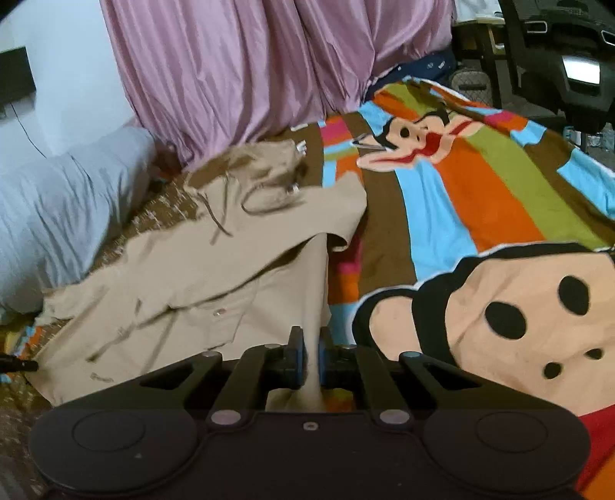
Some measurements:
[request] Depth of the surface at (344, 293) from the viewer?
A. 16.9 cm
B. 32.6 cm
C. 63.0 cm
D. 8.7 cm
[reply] B
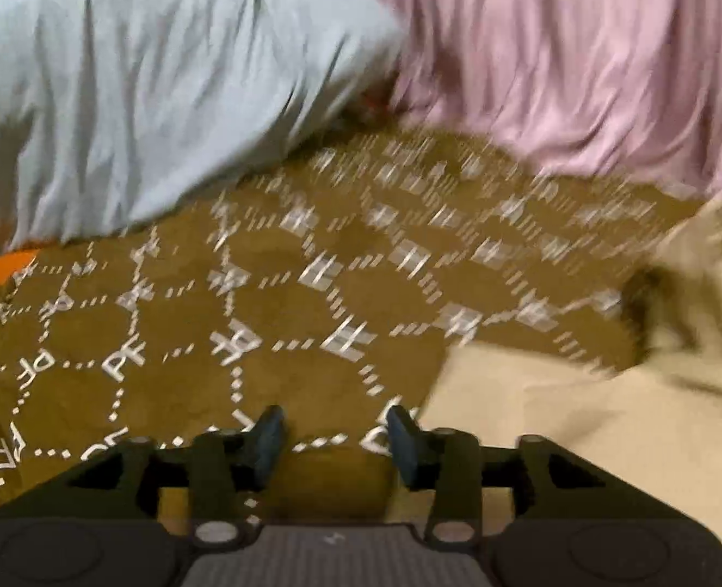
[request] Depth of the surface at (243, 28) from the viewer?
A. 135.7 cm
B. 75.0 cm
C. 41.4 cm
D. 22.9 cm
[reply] C
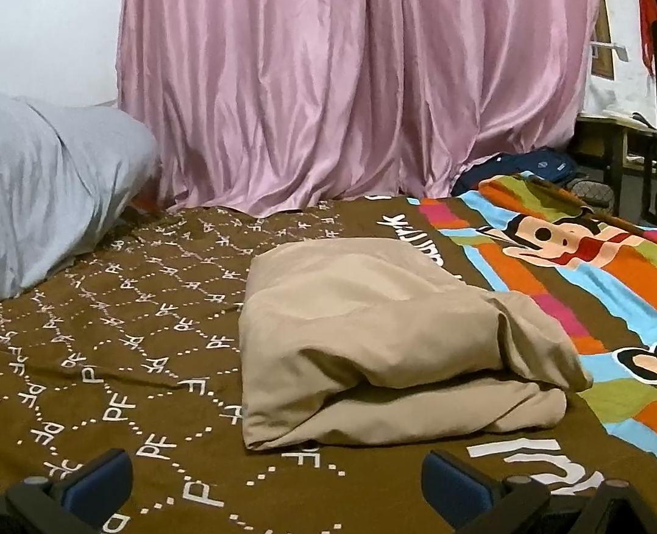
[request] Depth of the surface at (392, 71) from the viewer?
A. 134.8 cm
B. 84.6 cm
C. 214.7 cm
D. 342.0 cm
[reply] A
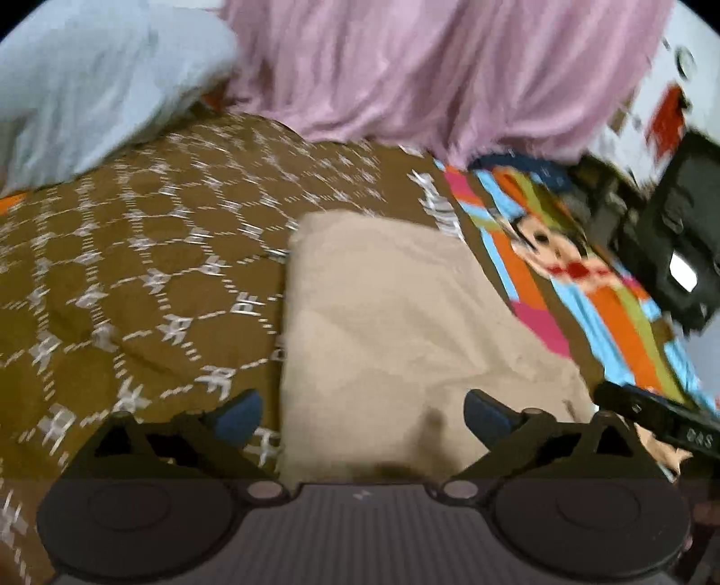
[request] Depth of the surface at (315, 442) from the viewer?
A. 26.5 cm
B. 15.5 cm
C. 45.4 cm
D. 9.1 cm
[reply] B
